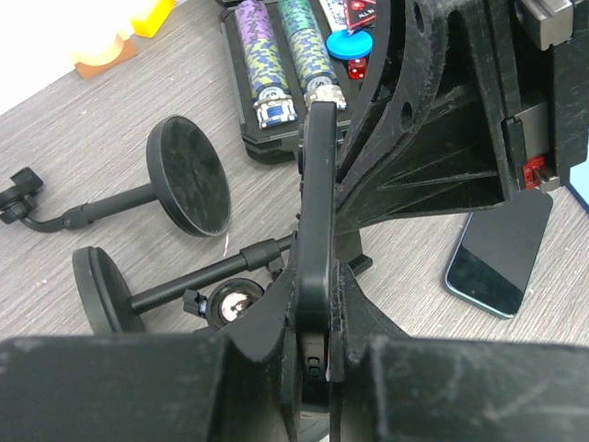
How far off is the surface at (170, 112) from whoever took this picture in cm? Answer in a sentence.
The surface at (170, 112) lies at roughly 48.2 centimetres from the camera.
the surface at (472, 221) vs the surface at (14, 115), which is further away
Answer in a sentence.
Comparing how far the surface at (472, 221) and the surface at (14, 115) are from the camera, the farther is the surface at (14, 115).
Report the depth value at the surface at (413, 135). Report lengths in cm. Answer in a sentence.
From the lens, the surface at (413, 135) is about 12.6 centimetres away.
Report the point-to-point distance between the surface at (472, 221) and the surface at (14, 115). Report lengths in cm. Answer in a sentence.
The Euclidean distance from the surface at (472, 221) to the surface at (14, 115) measures 54.1 centimetres.
